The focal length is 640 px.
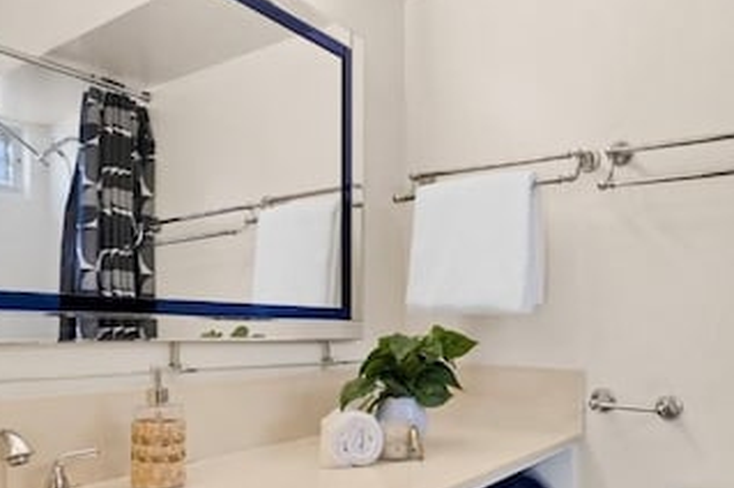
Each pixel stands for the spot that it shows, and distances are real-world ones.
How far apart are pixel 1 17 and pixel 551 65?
1229mm

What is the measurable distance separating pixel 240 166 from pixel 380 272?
56cm

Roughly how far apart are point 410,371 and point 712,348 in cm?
72

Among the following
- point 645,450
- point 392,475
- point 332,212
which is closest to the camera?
point 392,475

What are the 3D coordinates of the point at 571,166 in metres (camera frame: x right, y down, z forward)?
(0.55, -0.20, 1.68)

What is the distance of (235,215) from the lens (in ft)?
5.02

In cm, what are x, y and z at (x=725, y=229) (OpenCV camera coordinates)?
(85, -4, 142)

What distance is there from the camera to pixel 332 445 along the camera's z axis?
1277 mm

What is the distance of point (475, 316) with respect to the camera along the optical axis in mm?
1826

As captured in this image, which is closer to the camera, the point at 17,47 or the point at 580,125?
the point at 17,47

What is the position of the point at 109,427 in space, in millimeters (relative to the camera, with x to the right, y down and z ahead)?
(-464, 345, 1230)

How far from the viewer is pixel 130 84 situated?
1.37 m

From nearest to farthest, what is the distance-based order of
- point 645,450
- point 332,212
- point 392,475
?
1. point 392,475
2. point 645,450
3. point 332,212

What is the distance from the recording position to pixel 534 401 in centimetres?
166

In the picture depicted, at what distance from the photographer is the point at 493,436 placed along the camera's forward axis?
5.26ft

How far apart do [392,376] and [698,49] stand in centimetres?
108

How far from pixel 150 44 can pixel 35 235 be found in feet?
1.52

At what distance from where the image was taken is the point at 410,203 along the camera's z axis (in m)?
1.99

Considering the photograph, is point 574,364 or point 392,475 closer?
point 392,475

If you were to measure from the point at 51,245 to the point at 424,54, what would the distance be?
125 centimetres

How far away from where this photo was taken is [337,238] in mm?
1780

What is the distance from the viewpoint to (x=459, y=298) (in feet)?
5.34

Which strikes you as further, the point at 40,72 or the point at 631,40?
the point at 631,40
